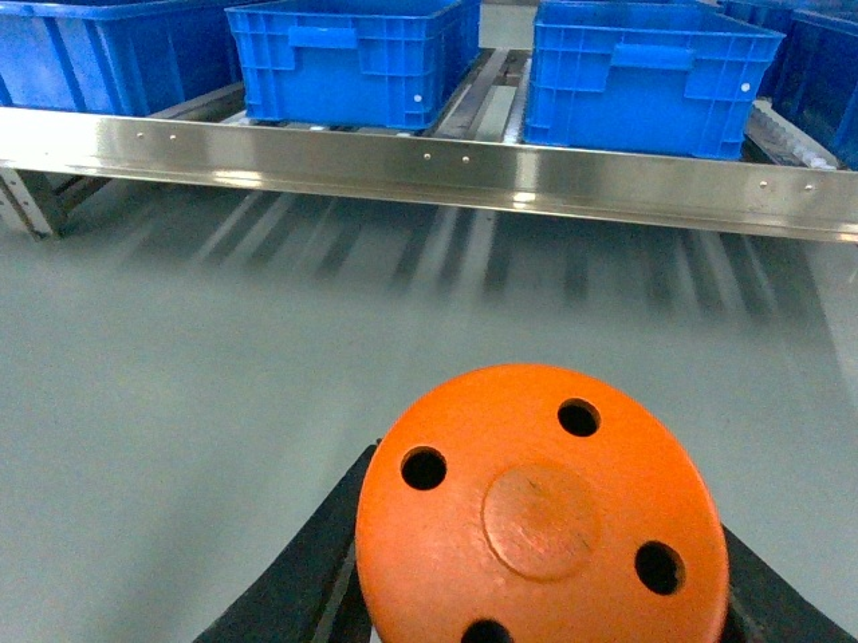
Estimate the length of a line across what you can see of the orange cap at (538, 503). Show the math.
Real size ≈ 4.6 cm
Endpoints: (359, 503), (712, 503)
Size in the image = 712 − 359 = 353 px
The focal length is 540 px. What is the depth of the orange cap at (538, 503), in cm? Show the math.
Depth = focal length × real size / size in the image = 540 × 4.6 / 353 = 7.0 cm
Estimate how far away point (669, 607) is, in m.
0.06
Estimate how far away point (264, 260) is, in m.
1.19
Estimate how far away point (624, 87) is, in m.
0.73
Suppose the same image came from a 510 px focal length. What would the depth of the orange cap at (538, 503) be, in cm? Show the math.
Depth = focal length × real size / size in the image = 510 × 4.6 / 353 = 6.6 cm
